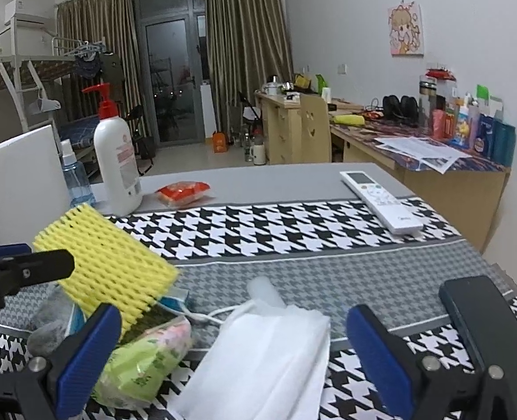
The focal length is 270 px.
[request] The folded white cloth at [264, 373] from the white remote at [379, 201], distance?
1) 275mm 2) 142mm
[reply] 1
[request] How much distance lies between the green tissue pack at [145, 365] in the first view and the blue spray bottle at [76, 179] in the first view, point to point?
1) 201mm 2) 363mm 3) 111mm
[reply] 2
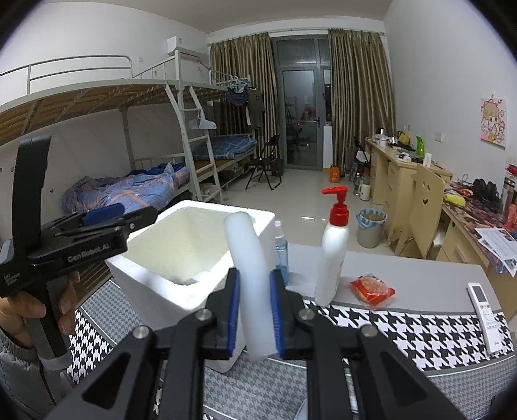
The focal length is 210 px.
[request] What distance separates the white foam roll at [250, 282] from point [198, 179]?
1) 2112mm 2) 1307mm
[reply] 1
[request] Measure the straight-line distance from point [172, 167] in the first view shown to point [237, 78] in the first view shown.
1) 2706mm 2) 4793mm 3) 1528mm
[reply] 3
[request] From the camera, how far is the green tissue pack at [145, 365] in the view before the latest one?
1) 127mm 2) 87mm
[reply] 1
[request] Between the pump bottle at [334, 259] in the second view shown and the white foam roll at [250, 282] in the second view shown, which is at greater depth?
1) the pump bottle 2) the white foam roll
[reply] 1
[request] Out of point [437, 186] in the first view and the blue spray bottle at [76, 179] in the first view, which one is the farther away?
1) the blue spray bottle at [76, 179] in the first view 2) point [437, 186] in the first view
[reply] 2
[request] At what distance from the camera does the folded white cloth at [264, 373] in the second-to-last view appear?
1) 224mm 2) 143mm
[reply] 2
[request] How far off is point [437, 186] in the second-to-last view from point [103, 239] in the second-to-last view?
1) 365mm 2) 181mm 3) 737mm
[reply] 3
